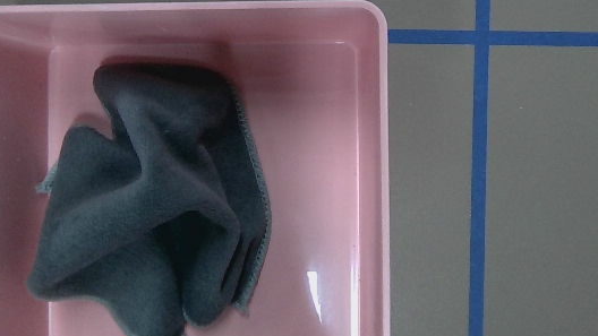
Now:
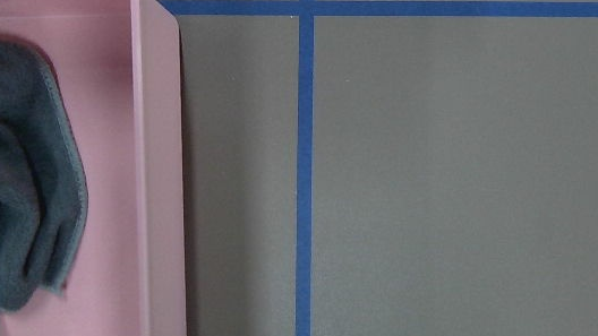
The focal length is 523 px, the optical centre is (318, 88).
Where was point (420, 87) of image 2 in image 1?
[592, 115]
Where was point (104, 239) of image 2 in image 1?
[286, 256]
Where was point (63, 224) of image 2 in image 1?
[253, 242]
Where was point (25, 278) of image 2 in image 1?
[221, 294]
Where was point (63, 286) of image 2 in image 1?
[248, 303]
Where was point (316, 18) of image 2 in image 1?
[491, 48]
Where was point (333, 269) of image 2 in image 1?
[506, 289]
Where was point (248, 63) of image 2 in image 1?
[426, 90]
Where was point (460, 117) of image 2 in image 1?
out of view
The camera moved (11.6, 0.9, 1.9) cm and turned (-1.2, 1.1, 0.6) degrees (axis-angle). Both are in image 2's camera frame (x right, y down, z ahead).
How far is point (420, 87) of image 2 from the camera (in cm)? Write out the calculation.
In image 1: (592, 115)
Lens distortion: small
Without the rotation = (592, 115) rotated by (1.2, -1.1, -0.6) degrees = (579, 101)
Shift in x = 579 - 420 = 159 px
Pixels from centre = 579 - 318 = 261 px
Depth = (focal length · move right - pixels from centre · move ahead) / shift = (523 · 11.6 - 261 · 1.9) / 159 = (6066.8 - 495.9) / 159 = 5570.9 / 159 = 35.0 cm
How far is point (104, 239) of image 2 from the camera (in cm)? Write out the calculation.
In image 1: (286, 256)
Lens distortion: small
Without the rotation = (286, 256) rotated by (1.2, -1.1, -0.6) degrees = (278, 245)
Shift in x = 278 - 104 = 174 px
Pixels from centre = 278 - 318 = -40 px
Depth = (focal length · move right - pixels from centre · move ahead) / shift = (523 · 11.6 - (-40) · 1.9) / 174 = (6066.8 - (-76)) / 174 = 6142.8 / 174 = 35.3 cm
